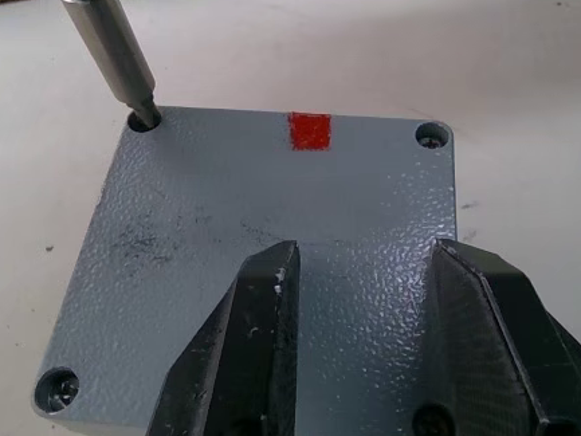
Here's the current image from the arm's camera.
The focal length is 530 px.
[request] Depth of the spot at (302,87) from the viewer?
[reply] 19.0 centimetres.
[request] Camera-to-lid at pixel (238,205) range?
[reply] 10.9 centimetres.
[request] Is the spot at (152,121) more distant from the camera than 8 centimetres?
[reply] Yes.
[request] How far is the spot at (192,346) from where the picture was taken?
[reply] 7.2 centimetres.
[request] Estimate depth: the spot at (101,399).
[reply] 9.1 centimetres.
